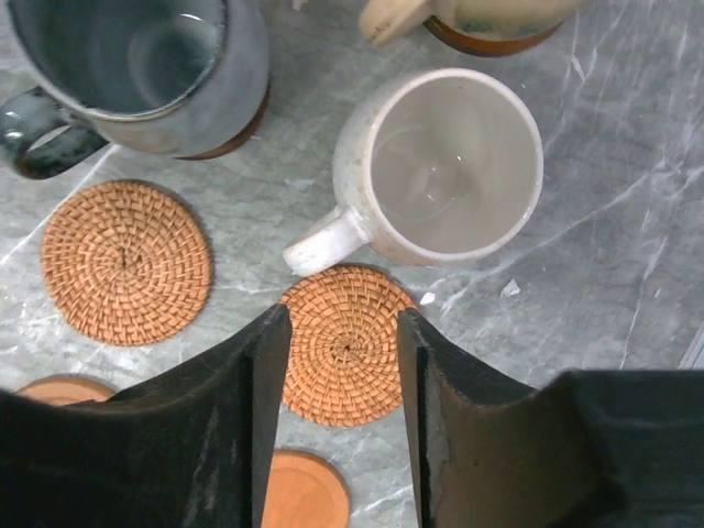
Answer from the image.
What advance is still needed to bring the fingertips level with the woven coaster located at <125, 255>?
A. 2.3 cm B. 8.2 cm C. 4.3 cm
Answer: B
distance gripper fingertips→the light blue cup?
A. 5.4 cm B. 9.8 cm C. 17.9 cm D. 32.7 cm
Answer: C
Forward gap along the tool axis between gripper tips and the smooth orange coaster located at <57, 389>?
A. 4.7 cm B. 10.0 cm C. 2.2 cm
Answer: C
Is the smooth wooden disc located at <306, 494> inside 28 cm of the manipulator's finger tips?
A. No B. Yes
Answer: B
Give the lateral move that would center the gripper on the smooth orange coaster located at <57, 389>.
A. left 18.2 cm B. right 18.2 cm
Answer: A
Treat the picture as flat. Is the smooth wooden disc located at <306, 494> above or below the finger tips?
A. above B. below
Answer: B
